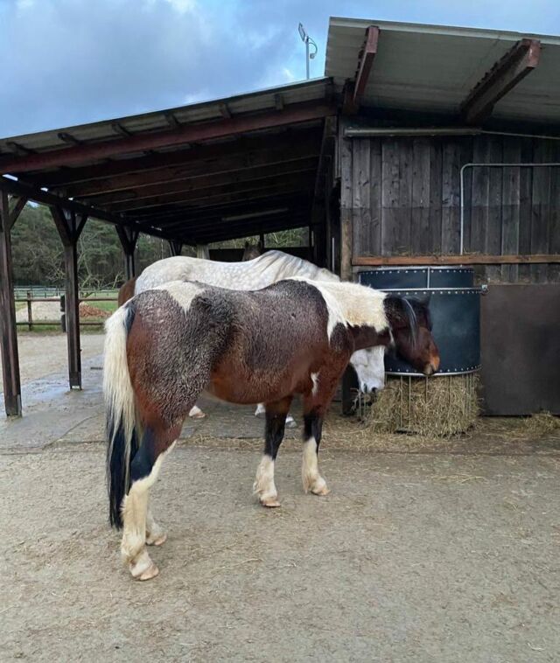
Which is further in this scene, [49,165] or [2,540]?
[49,165]

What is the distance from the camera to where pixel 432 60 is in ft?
12.7

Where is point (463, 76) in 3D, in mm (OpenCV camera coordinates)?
(1566, -2179, 4102)

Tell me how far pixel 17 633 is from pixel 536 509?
2862 mm

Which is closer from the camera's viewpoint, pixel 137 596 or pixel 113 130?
pixel 137 596

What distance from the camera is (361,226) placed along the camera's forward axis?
16.5ft

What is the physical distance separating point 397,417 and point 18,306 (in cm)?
1849

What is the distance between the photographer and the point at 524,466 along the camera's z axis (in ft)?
12.2

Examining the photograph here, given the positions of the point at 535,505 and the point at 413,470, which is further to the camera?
the point at 413,470

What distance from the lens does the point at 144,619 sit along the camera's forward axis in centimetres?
202

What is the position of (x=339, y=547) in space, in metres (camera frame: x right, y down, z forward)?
(0.32, 1.16, 2.57)

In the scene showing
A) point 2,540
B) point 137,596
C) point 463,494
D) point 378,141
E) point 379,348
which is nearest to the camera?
point 137,596

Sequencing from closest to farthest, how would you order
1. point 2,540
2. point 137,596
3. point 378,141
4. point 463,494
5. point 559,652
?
point 559,652 < point 137,596 < point 2,540 < point 463,494 < point 378,141

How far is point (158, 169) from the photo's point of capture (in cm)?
590

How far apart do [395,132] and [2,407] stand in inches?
220

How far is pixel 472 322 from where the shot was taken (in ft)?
14.9

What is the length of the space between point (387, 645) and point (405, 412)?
2.87 m

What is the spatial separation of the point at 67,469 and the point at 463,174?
4.66 m

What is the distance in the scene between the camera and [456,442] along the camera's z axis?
4.36 meters

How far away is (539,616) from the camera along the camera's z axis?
2010 millimetres

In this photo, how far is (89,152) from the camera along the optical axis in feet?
16.1

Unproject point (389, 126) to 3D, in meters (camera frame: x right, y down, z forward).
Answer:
(1.14, -2.13, 4.99)

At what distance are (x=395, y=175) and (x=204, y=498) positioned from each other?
3.69 metres
